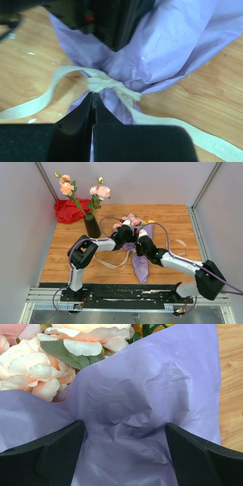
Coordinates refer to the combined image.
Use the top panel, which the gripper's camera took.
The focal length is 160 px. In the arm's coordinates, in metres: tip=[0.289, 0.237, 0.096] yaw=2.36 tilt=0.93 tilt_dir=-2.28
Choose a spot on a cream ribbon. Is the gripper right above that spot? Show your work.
Cream ribbon: at (108, 85)
Spot straight below the gripper: (102, 93)
Error right in the picture ≈ 0.011 m
Error up in the picture ≈ 0.011 m
Picture right, in the arm's axes = (cos(yaw), sin(yaw)) = (cos(2.36), sin(2.36)) = (-0.710, 0.704)
Picture up, in the arm's axes = (-sin(yaw), cos(yaw)) = (-0.704, -0.710)
Move = error right × picture right + error up × picture up = 0.011 × (-0.710, 0.704) + 0.011 × (-0.704, -0.710) = (-0.016, 0.000) m
New position = tip + move = (0.289, 0.237) + (-0.016, 0.000) = (0.273, 0.237) m
Distance to move = √((-0.016)² + 0.000²) = 0.016 m
Lined up (within 0.02 m)? 0.016 < 0.02, so yes
